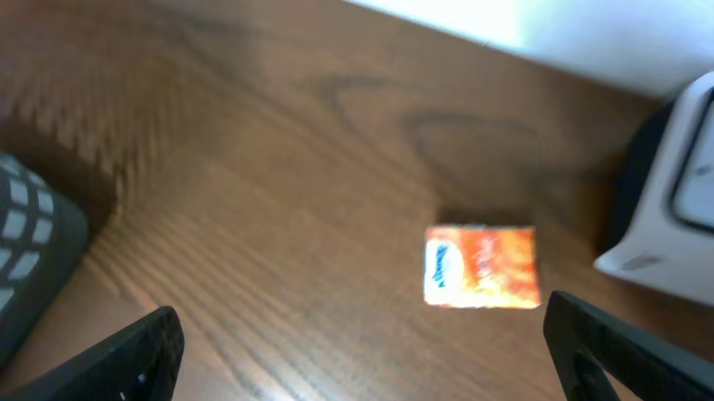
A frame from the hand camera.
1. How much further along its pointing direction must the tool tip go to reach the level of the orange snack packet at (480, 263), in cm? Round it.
About 14 centimetres
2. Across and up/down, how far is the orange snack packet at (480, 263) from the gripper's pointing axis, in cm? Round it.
Right by 9 centimetres, then down by 7 centimetres
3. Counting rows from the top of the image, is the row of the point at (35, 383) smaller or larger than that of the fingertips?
Larger
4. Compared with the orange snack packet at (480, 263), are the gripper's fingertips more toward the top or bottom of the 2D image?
Bottom
